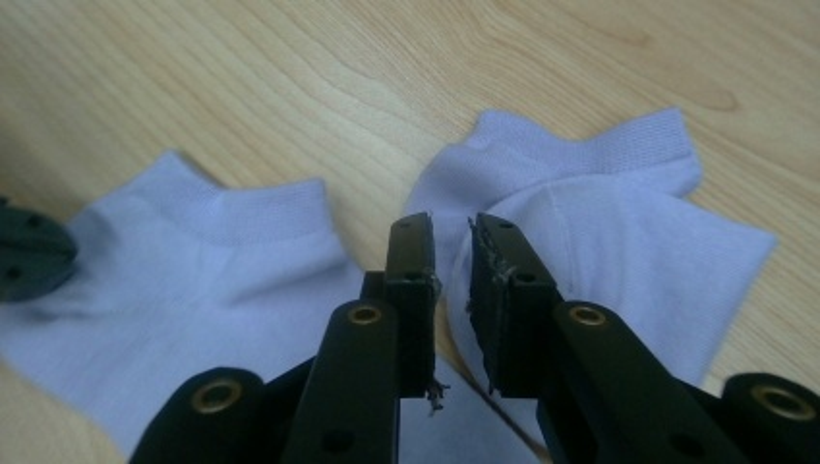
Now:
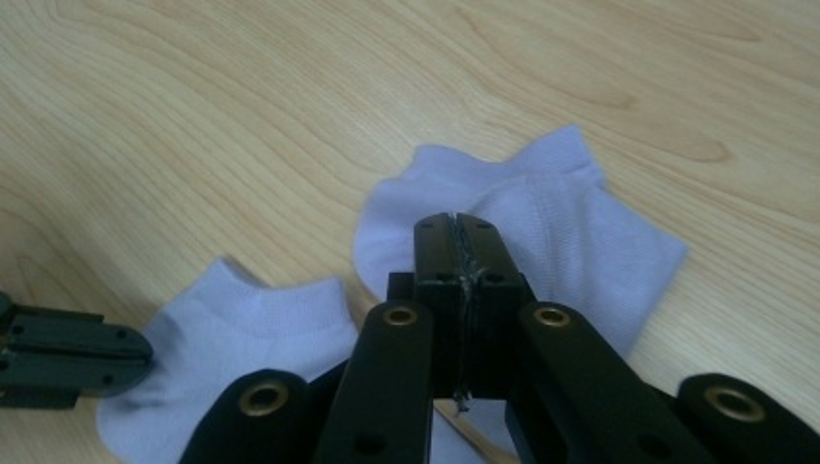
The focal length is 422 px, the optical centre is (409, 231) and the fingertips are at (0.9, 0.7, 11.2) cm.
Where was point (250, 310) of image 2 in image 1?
[208, 212]
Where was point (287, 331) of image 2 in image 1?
[254, 238]
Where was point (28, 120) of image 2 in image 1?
out of view
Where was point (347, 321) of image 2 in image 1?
[330, 230]
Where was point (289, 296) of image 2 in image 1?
[258, 198]
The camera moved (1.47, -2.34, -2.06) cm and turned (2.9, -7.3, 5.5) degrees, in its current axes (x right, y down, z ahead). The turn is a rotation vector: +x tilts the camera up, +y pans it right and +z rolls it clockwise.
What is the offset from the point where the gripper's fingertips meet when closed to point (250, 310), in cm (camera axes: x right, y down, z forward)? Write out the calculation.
In image 1: (208, 212)
Lens distortion: small
Without the rotation = (208, 212) rotated by (-2.9, 7.3, -5.5) degrees = (271, 250)
Parallax in y = 250 - 310 = -60 px
Pixels from centre = 250 - 231 = 19 px
Depth = (focal length · move down - pixels from centre · move ahead) / parallax = (422 · (-2.34) - 19 · (-2.06)) / (-60) = (-987.48 - (-39.14)) / (-60) = -948.34 / (-60) = 15.8 cm
Right of the camera = (x - centre x) · depth / focal length = (250 - 409) · 15.8 / 422 = -6.0 cm
Down from the camera = (y - centre y) · depth / focal length = (310 - 231) · 15.8 / 422 = 3.0 cm
From the fingertips = (right, down, depth) - fingertips = (-6.0, 3.0, 15.8) - (0.9, 0.7, 11.2) = (-6.9, 2.3, 4.6) cm
Between the fingers? no
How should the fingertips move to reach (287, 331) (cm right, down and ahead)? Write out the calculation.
In image 1: (254, 238)
Lens distortion: small
Without the rotation = (254, 238) rotated by (-2.9, 7.3, -5.5) degrees = (314, 271)
Parallax in y = 271 - 331 = -60 px
Pixels from centre = 271 - 231 = 40 px
Depth = (focal length · move down - pixels from centre · move ahead) / parallax = (422 · (-2.34) - 40 · (-2.06)) / (-60) = (-987.48 - (-82.4)) / (-60) = -905.08 / (-60) = 15.1 cm
Right of the camera = (x - centre x) · depth / focal length = (287 - 409) · 15.1 / 422 = -4.4 cm
Down from the camera = (y - centre y) · depth / focal length = (331 - 231) · 15.1 / 422 = 3.6 cm
From the fingertips = (right, down, depth) - fingertips = (-4.4, 3.6, 15.1) - (0.9, 0.7, 11.2) = (-5.3, 2.9, 3.9) cm
Between the fingers? no
